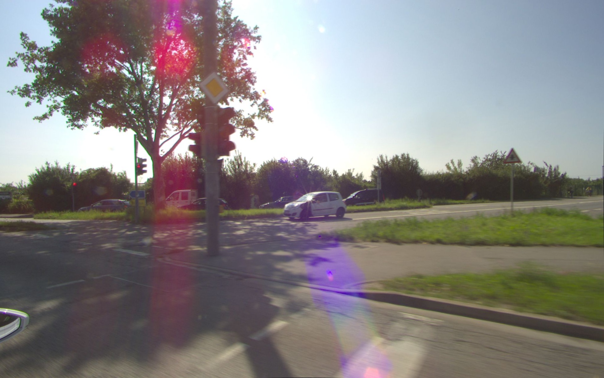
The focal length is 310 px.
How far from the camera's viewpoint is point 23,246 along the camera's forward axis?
8.85 m

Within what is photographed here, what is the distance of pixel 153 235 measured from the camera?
1126 centimetres

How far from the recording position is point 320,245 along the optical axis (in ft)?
29.9

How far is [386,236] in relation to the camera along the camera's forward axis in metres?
9.38

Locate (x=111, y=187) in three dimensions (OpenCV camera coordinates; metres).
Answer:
(-22.13, -0.77, 35.82)

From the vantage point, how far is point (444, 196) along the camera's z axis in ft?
141

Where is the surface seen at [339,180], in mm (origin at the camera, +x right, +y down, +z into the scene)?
(4754, -1712, 39699)

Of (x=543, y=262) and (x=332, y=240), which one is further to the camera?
(x=332, y=240)

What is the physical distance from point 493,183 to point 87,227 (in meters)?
46.2

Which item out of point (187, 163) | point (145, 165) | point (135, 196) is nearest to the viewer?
point (145, 165)

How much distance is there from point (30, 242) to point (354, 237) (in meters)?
10.1

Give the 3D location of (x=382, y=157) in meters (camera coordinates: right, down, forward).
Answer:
(10.72, -4.81, 41.29)

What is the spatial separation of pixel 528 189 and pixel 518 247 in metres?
43.0

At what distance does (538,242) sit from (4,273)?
41.9 ft

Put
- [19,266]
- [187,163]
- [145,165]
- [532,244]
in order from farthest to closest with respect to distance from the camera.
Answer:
[187,163], [145,165], [532,244], [19,266]

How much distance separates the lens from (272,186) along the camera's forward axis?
3607 cm

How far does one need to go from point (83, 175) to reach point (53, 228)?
998 inches

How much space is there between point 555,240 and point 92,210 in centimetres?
2665

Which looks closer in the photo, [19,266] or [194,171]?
[19,266]

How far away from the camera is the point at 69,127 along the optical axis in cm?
2164

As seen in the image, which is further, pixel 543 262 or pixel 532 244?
pixel 532 244

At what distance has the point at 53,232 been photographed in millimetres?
12006

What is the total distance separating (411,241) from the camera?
915cm
